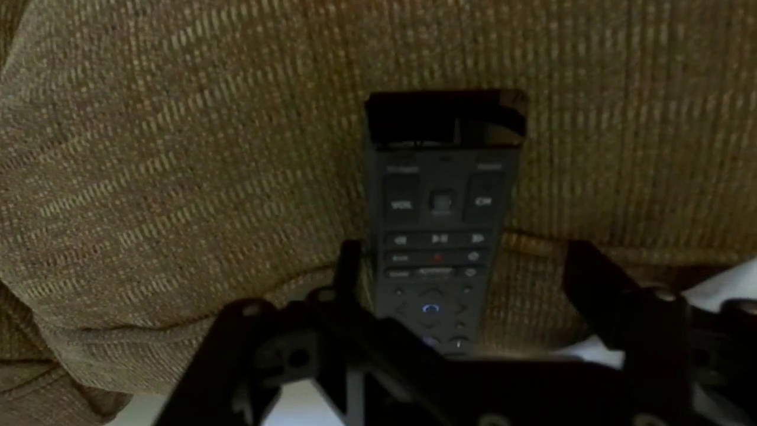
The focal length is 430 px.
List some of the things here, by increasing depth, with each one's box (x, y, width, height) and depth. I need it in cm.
- black remote control: [365, 90, 161, 265]; 12.6 cm
- brown fabric cushion: [0, 0, 757, 392]; 16.1 cm
- brown fabric cushion: [0, 285, 130, 141]; 25.4 cm

